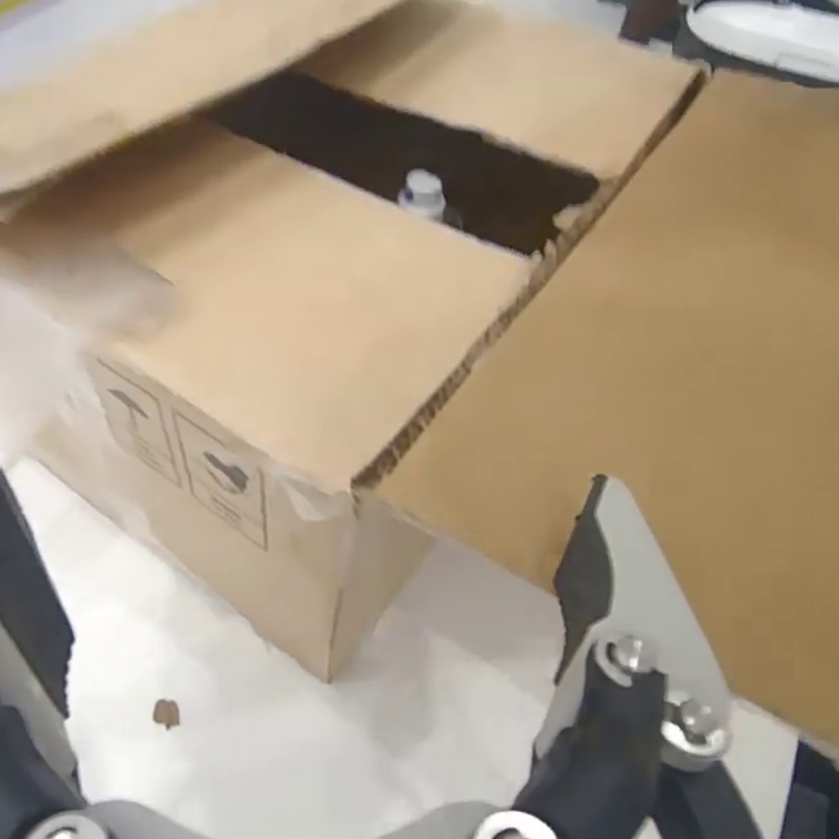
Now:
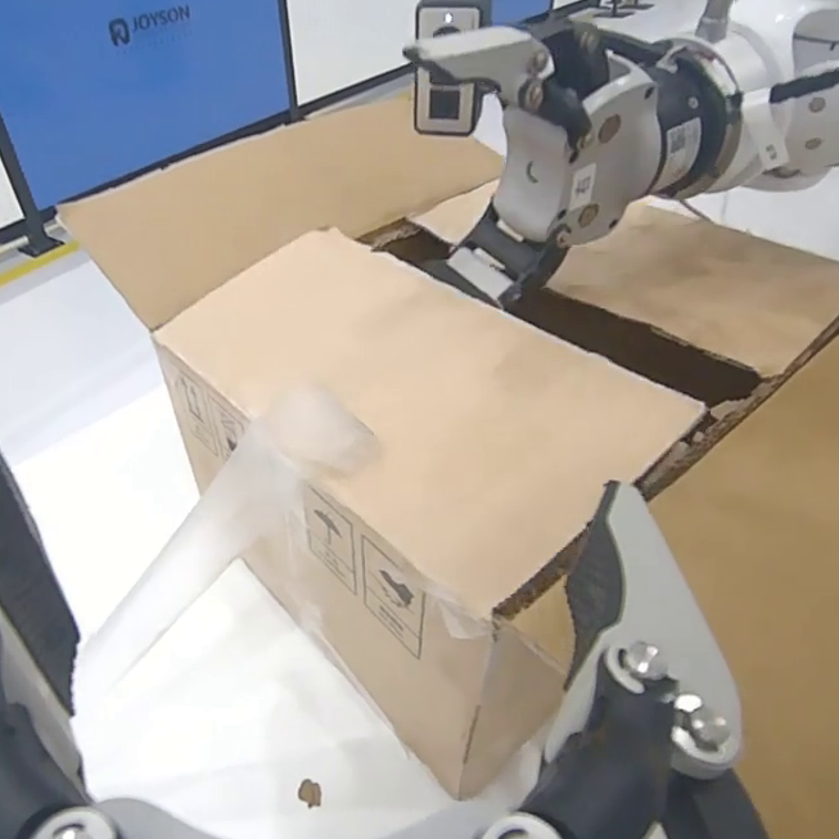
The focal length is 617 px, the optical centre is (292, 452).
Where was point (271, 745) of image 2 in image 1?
[119, 668]
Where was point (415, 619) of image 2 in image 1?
[255, 505]
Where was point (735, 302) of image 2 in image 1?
[564, 100]
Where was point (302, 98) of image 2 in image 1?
out of view
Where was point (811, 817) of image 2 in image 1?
[730, 656]
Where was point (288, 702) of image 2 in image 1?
[128, 619]
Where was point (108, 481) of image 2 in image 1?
out of view
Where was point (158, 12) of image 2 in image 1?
out of view
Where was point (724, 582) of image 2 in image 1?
[597, 405]
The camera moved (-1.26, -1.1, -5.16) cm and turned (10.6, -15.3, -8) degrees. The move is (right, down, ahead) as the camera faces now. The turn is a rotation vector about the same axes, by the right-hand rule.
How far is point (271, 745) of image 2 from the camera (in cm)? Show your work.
Same point in image 1: (119, 668)
Lens distortion: small
With the camera's turn undone = (119, 668) rotated by (-10.6, 15.3, 8) degrees = (244, 776)
Shift in y = 776 - 745 = 31 px
Pixels from centre = 776 - 452 = 324 px
Depth = (focal length * move down - pixels from centre * move ahead) / shift = (617 * (-1.1) - 324 * (-5.16)) / 31 = (-678.7 - (-1671.84)) / 31 = 993.14 / 31 = 32.0 cm
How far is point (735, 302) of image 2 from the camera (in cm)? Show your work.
Same point in image 1: (564, 100)
Lens distortion: too large to triangulate
Depth by eye ~ 29.5 cm
